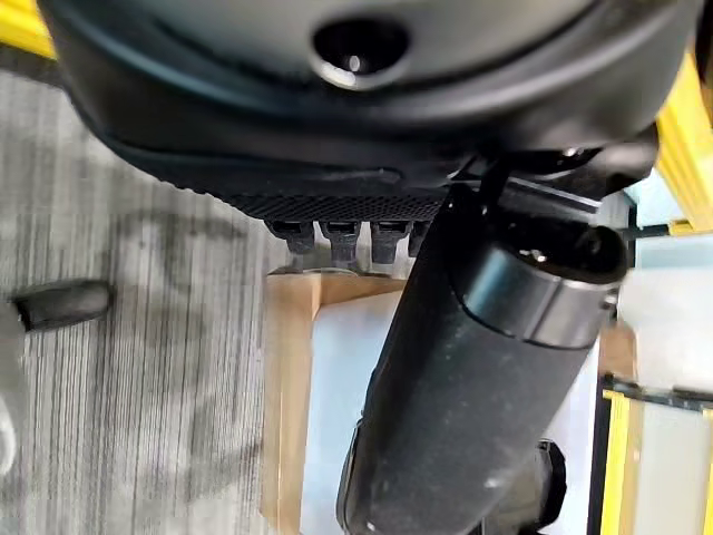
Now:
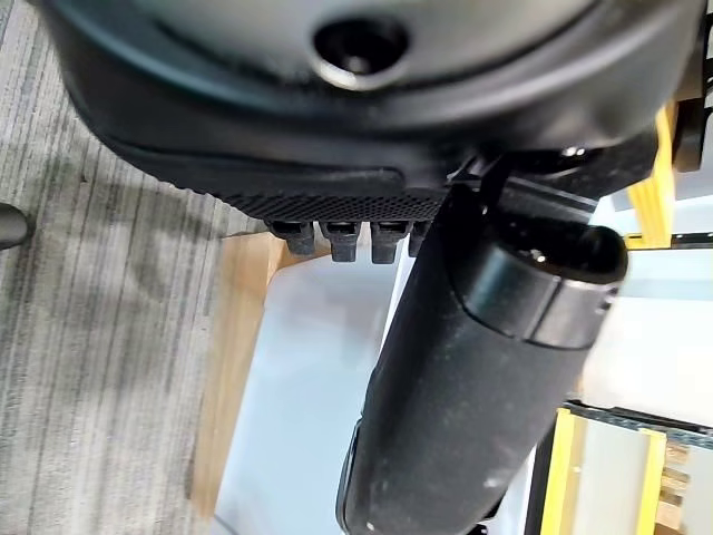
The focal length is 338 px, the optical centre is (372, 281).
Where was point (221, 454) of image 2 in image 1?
[286, 476]
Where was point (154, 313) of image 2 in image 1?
[215, 352]
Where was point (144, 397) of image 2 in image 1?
[215, 427]
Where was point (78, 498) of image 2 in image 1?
[169, 520]
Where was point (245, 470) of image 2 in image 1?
[310, 496]
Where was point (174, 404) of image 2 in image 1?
[240, 430]
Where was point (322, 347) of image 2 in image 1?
hidden
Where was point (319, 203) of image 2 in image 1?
on the gripper
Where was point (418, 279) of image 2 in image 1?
on the gripper
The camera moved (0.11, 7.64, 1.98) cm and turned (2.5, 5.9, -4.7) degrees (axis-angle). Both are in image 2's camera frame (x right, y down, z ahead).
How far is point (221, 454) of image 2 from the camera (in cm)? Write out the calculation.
Same point in image 1: (286, 476)
Lens distortion: small
With the camera's turn undone = (286, 476) rotated by (-2.5, -5.9, 4.7) degrees = (227, 494)
Disparity in y = 494 - 454 = 40 px
Pixels from centre = 494 - 281 = 213 px
Depth = (focal length * move down - pixels from centre * move ahead) / disparity = (338 * 7.64 - 213 * 1.98) / 40 = (2582.32 - 421.74) / 40 = 2160.58 / 40 = 54.0 cm
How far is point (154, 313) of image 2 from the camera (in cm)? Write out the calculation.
Same point in image 1: (215, 352)
Lens distortion: small
With the camera's turn undone = (215, 352) rotated by (-2.5, -5.9, 4.7) degrees = (162, 357)
Disparity in y = 357 - 313 = 44 px
Pixels from centre = 357 - 281 = 76 px
Depth = (focal length * move down - pixels from centre * move ahead) / disparity = (338 * 7.64 - 76 * 1.98) / 44 = (2582.32 - 150.48) / 44 = 2431.84 / 44 = 55.3 cm
